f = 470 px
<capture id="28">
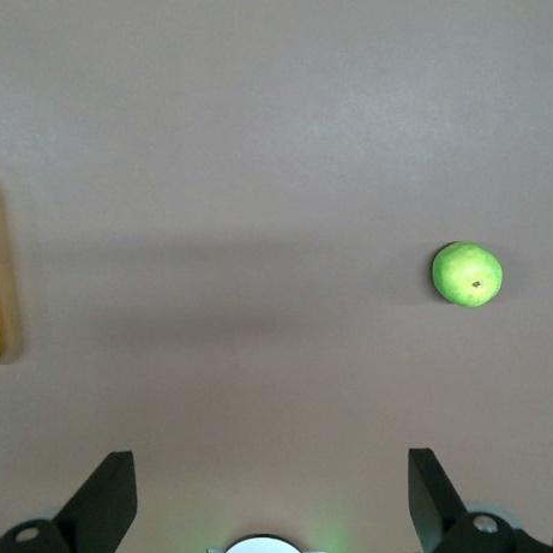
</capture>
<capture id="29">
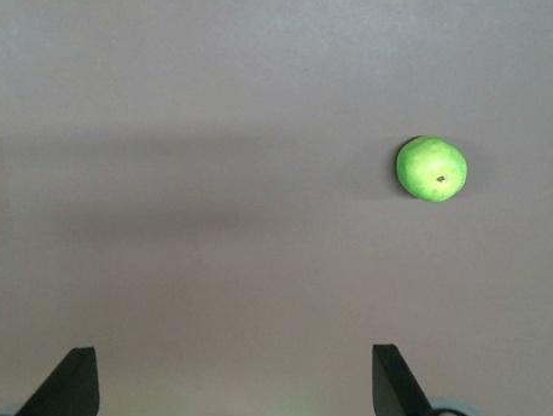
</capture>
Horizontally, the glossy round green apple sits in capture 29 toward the right.
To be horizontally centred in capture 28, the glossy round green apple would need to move left.
